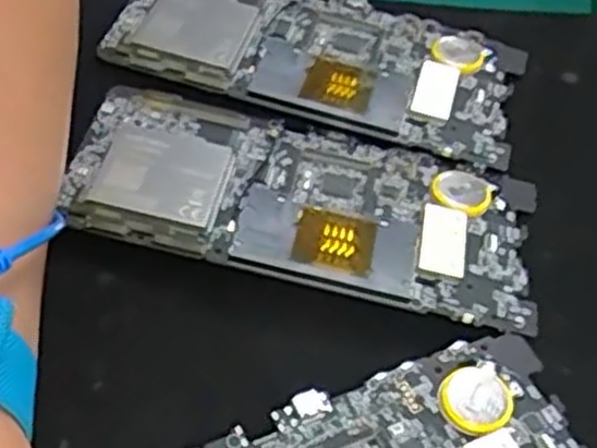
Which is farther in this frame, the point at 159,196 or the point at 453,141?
the point at 453,141

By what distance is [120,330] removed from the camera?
0.817 feet

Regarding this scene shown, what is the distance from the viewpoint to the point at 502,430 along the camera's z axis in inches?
9.29

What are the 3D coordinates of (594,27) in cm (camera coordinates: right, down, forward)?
(12.0, -8.0, 35.8)

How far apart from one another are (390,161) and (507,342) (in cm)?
7.7

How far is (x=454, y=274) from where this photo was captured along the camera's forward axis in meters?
0.27

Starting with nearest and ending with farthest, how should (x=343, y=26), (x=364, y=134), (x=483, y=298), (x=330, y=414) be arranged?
(x=330, y=414), (x=483, y=298), (x=364, y=134), (x=343, y=26)

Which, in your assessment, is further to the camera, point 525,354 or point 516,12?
point 516,12

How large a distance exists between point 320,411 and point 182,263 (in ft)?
0.21

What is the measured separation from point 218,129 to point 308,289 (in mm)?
73

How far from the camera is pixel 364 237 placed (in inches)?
10.61

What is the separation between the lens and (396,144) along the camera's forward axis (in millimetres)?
302

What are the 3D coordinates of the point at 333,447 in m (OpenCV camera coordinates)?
(0.010, 0.062, 0.231)

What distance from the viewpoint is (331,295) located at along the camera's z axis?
259 millimetres

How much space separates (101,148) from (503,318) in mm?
143

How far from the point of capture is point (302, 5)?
340 millimetres

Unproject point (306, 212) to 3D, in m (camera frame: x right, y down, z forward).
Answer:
(0.002, -0.004, 0.274)

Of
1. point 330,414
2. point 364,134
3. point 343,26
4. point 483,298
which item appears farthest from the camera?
point 343,26

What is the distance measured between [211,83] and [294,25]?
47 millimetres

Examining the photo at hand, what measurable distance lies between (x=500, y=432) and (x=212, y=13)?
19.2 cm

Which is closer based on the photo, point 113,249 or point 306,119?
point 113,249

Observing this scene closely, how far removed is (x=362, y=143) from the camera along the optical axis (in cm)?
30.3

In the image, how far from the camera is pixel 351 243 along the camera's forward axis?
266mm
